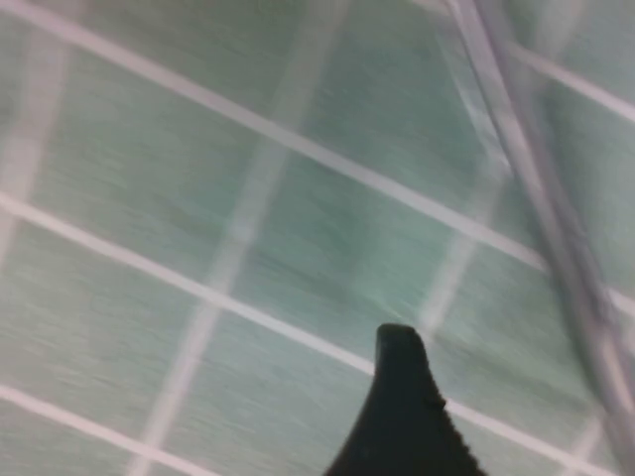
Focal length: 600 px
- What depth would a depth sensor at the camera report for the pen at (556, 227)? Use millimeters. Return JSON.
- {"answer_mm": 160}
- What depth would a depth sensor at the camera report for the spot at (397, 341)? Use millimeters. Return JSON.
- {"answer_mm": 103}
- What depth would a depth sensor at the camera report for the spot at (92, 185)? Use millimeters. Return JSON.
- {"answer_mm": 147}
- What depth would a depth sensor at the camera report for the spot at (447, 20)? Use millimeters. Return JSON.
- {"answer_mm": 153}
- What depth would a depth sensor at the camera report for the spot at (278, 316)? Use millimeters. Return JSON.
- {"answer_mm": 154}
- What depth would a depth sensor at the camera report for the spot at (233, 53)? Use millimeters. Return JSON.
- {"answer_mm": 149}
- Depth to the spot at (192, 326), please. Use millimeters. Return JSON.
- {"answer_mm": 152}
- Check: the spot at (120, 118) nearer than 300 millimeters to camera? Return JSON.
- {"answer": true}
